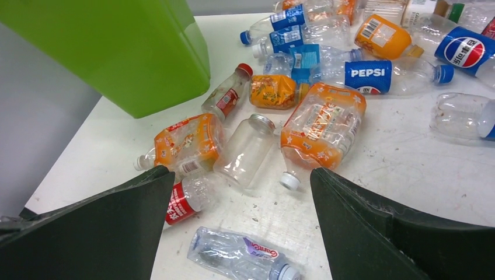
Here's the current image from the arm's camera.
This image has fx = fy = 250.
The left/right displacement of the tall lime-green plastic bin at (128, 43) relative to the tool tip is twenty-two centimetres to the left.
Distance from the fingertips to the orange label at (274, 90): thirty-seven centimetres.
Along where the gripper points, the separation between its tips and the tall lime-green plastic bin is thirty-six centimetres.
